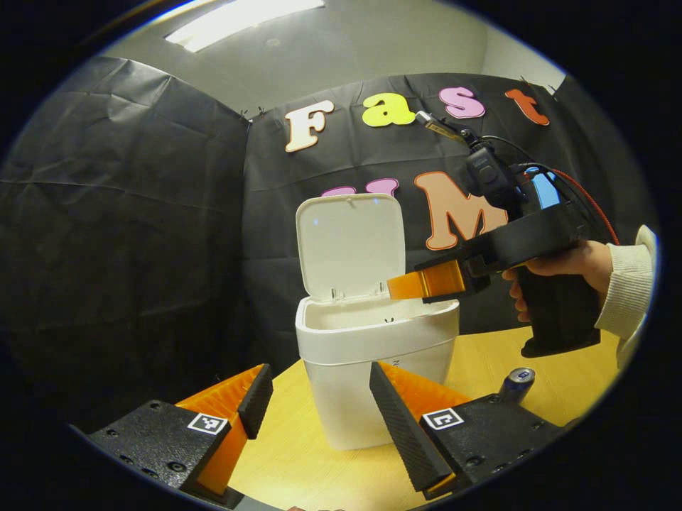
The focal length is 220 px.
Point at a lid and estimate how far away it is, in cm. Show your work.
Pixel: (348, 224)
Edge pixels: (299, 251), (404, 240)
Size in the image = √((404 − 299)² + (251 − 240)²) = 106 px
Physical size ≈ 18.0 cm
Distance = focal length × physical size ÷ size in the image = 220 × 18.0 ÷ 106 = 37.4 cm
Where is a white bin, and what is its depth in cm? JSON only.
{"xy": [398, 343], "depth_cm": 20.1}
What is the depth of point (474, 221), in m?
0.59
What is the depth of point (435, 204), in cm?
64.6
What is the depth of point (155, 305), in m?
0.52
